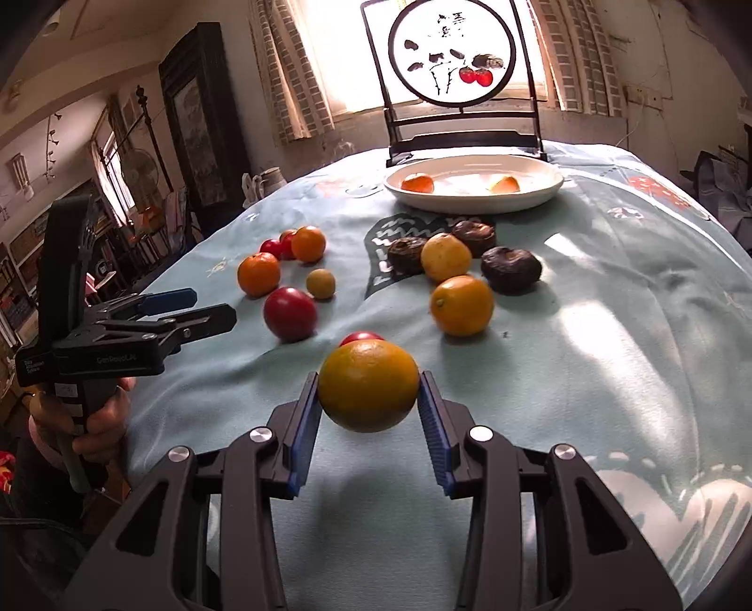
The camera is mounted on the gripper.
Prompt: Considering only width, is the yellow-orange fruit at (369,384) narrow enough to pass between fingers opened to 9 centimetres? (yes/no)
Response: Yes

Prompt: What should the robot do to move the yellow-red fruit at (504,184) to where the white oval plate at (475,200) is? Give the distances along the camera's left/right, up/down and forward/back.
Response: Left 4.8 centimetres / down 3.2 centimetres / back 2.1 centimetres

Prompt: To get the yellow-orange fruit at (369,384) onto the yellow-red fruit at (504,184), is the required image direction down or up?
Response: Up

